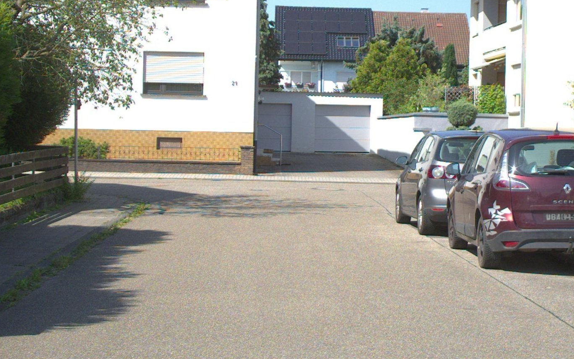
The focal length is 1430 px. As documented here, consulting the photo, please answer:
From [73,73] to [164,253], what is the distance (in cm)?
1082

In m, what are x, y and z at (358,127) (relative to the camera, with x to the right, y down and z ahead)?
(3.17, -2.30, 63.60)

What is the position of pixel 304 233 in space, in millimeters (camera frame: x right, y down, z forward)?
(254, 758, 20393)

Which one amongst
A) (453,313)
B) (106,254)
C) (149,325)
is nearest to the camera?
(149,325)

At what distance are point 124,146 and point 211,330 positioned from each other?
111ft

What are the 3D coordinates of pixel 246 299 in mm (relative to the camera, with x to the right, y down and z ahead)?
(-355, 1052, 12681)

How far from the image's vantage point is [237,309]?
1197 cm

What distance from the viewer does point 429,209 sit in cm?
2170

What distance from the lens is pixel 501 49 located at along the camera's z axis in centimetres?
5223

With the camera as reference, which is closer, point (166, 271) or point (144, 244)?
point (166, 271)

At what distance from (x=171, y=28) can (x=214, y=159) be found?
4.60 metres

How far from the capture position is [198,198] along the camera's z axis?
2906 centimetres

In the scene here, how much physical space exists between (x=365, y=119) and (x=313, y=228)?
139ft

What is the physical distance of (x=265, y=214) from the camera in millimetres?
25029

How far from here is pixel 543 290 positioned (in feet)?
46.6

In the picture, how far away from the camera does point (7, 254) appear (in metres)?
16.7

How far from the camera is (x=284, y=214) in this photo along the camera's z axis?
25034 millimetres

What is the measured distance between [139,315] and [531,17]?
37277mm

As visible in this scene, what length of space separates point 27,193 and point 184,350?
43.8ft

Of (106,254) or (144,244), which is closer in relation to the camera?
(106,254)

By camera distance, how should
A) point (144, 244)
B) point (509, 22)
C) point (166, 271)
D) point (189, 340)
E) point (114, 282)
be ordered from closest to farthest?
point (189, 340) < point (114, 282) < point (166, 271) < point (144, 244) < point (509, 22)

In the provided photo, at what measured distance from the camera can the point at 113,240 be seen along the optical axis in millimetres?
19439

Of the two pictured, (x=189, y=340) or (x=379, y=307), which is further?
(x=379, y=307)
